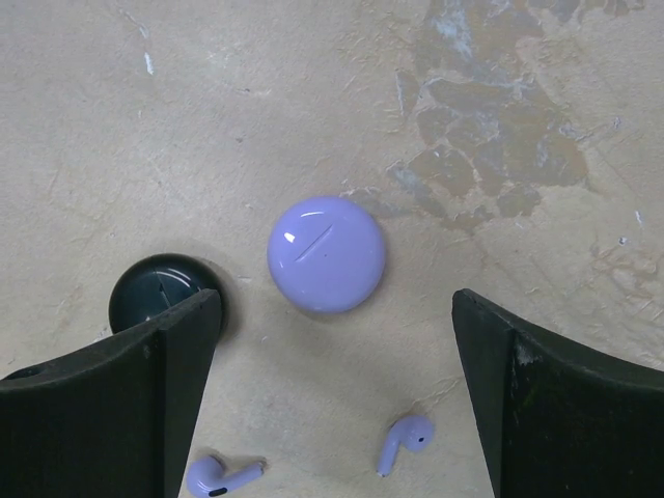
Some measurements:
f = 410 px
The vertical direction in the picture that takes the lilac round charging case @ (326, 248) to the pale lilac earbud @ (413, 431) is down.
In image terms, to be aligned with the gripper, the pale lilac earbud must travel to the left.
